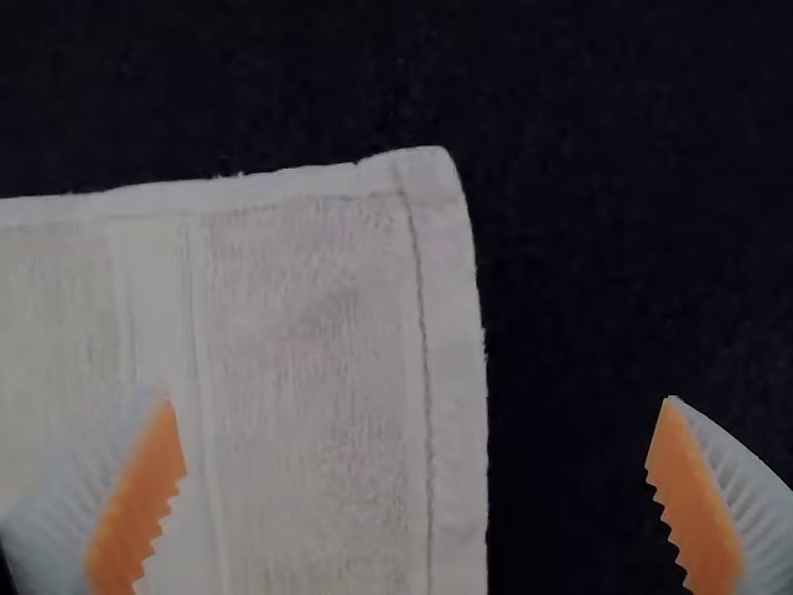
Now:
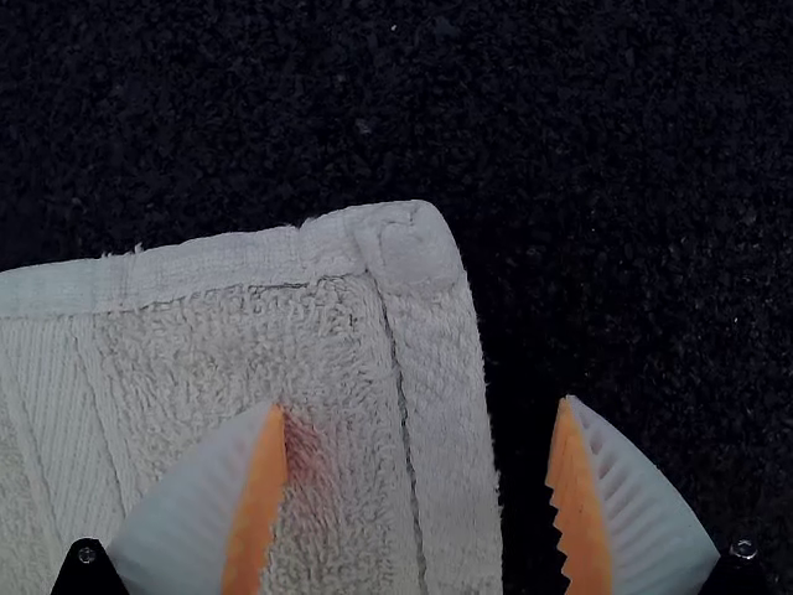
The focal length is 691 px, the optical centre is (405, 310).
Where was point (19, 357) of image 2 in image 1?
[134, 241]
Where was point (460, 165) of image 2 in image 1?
[475, 120]
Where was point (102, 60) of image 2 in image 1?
[230, 35]
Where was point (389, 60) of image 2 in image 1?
[432, 52]
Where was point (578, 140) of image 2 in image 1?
[553, 109]
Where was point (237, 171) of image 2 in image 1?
[326, 115]
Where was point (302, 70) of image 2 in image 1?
[375, 54]
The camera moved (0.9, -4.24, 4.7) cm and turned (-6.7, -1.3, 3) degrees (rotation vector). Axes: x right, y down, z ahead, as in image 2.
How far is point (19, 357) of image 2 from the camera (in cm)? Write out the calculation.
Same point in image 1: (134, 241)
Lens distortion: too large to triangulate
Depth by eye ≈ 11.4 cm
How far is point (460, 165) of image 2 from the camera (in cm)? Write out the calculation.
Same point in image 1: (475, 120)
Lens distortion: small
With the camera's turn undone = (475, 120) rotated by (6.7, 1.3, -3) degrees = (481, 25)
Disparity in y = 25 - 165 = -140 px
Pixels from centre = 25 - 310 = -285 px
Depth = (focal length · move down - pixels from centre · move ahead) / disparity = (691 · (-4.24) - (-285) · 4.7) / (-140) = (-2929.84 - (-1339.5)) / (-140) = -1590.34 / (-140) = 11.4 cm
